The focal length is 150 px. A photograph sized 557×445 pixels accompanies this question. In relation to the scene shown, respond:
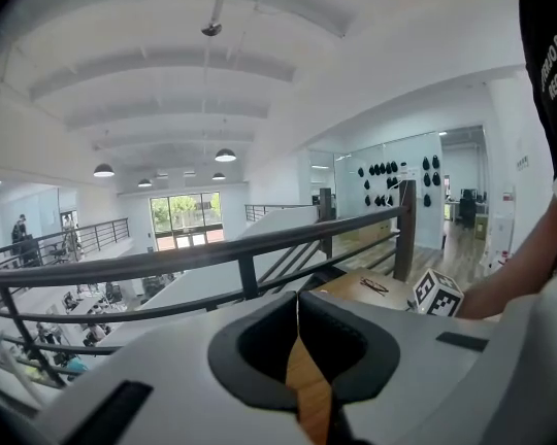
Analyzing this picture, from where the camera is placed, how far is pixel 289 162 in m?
3.65

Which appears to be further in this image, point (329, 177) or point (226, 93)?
point (329, 177)

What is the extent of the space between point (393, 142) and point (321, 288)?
3.78m

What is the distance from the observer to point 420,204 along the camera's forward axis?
2.46 meters

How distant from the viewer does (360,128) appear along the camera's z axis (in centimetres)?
286.9

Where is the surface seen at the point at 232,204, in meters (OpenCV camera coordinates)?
(-1.976, -0.766, 6.592)

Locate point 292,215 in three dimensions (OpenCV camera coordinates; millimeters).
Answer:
(218, -105, 2440)

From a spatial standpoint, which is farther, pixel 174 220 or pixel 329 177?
pixel 174 220

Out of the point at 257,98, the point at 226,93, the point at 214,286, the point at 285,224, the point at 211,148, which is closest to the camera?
the point at 214,286

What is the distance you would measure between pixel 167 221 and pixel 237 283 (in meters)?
5.59

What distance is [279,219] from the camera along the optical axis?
2353 mm

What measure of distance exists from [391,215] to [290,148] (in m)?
2.65

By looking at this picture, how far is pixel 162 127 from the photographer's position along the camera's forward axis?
3.53 meters

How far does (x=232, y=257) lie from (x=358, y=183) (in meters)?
4.17

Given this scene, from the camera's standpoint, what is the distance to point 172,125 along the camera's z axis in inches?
141.53

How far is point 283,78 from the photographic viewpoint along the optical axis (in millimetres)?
2476

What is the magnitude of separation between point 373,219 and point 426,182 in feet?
8.88

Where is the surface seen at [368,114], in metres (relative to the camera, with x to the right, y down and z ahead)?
(1.145, -1.407, 1.564)

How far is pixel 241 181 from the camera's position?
6.55m

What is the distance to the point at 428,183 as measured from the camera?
223.2cm

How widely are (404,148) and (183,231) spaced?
788.5cm

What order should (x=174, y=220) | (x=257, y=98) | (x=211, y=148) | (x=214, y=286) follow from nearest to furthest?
(x=214, y=286)
(x=257, y=98)
(x=211, y=148)
(x=174, y=220)

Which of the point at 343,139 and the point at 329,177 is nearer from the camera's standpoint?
the point at 343,139
